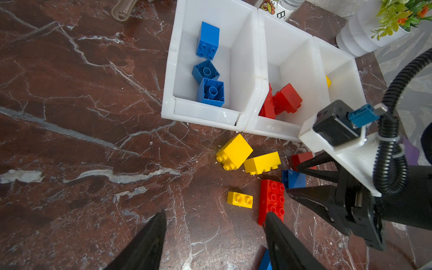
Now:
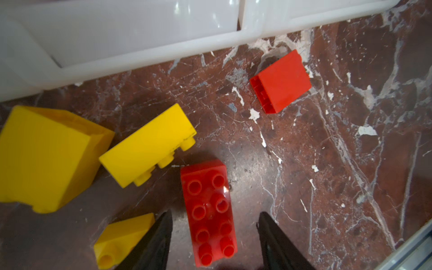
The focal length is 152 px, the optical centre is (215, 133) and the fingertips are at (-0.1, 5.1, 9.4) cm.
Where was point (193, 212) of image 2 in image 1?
[271, 196]
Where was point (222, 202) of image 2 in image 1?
[282, 198]
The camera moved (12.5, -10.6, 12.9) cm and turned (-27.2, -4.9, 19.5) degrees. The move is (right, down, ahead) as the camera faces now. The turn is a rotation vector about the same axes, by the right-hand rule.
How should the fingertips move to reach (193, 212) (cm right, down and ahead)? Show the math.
Match in image 1: (271, 196)
Lens distortion: small
Corrected for the turn = (271, 196) rotated by (27.2, 4.9, -19.5) degrees = (289, 99)
Shift in y = 99 - 212 = -113 px
Pixels from centre = 99 - 133 = -34 px
Depth = (focal length · move down - pixels from centre · move ahead) / shift = (152 · (-10.6) - (-34) · 12.9) / (-113) = (-1611.2 - (-438.6)) / (-113) = -1172.6 / (-113) = 10.4 cm
Right of the camera ≈ -1.5 cm
Down from the camera ≈ 5.0 cm
From the fingertips = (right, down, depth) - fingertips = (-1.5, 5.0, 10.4) - (-0.1, 5.1, 9.4) = (-1.4, -0.1, 1.0) cm
Would closing now pinch that exact spot? maybe
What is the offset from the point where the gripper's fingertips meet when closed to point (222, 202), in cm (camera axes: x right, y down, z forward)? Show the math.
Match in image 1: (282, 198)
Lens distortion: small
Corrected for the turn = (282, 198) rotated by (27.2, 4.9, -19.5) degrees = (300, 97)
Shift in y = 97 - 202 = -105 px
Pixels from centre = 97 - 133 = -36 px
Depth = (focal length · move down - pixels from centre · move ahead) / shift = (152 · (-10.6) - (-36) · 12.9) / (-105) = (-1611.2 - (-464.4)) / (-105) = -1146.8 / (-105) = 10.9 cm
Right of the camera ≈ 0.5 cm
Down from the camera ≈ 4.6 cm
From the fingertips = (right, down, depth) - fingertips = (0.5, 4.6, 10.9) - (-0.1, 5.1, 9.4) = (0.6, -0.5, 1.5) cm
Would closing now pinch that exact spot? no
